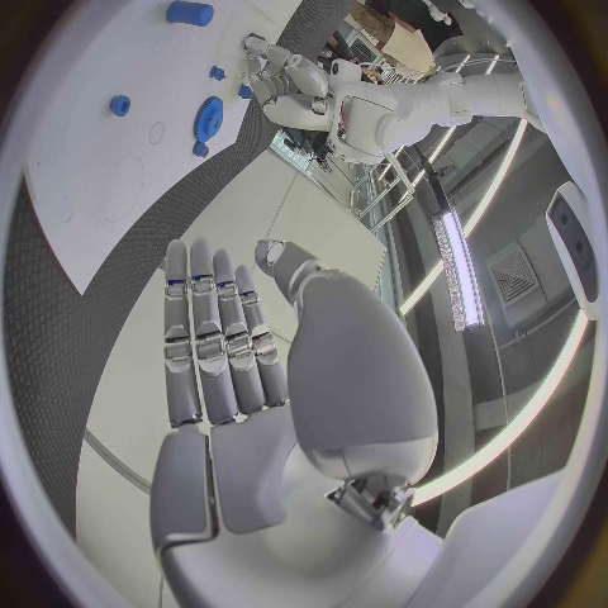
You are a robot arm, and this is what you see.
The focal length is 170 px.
Operator: Report the point-to-point distance between pixel (423, 345) and pixel (450, 331).
A. 23 cm
B. 45 cm
C. 12 cm
Robot: B
Operator: If I'm looking through this camera, how far away is pixel (157, 264)?
A. 15 cm
B. 28 cm
Robot: B
Operator: Need the closer of pixel (450, 331) and pixel (423, 345) to the camera.
A. pixel (450, 331)
B. pixel (423, 345)
Robot: A
Operator: is pixel (180, 137) closer than 30 cm to the camera
A. Yes
B. No
Robot: A
Operator: Say whether pixel (416, 217) is located less than 120 cm from the camera that shot this.
A. No
B. Yes
Robot: A
Operator: Distance between pixel (157, 264) and pixel (416, 217) please
A. 177 cm
B. 346 cm
Robot: B
Operator: Which would the camera see as farther away: pixel (418, 203) or pixel (151, 356)?
A. pixel (418, 203)
B. pixel (151, 356)
Robot: A
Operator: how far is pixel (151, 356) from pixel (418, 203) in real life
A. 98 cm
B. 194 cm
C. 385 cm
Robot: C
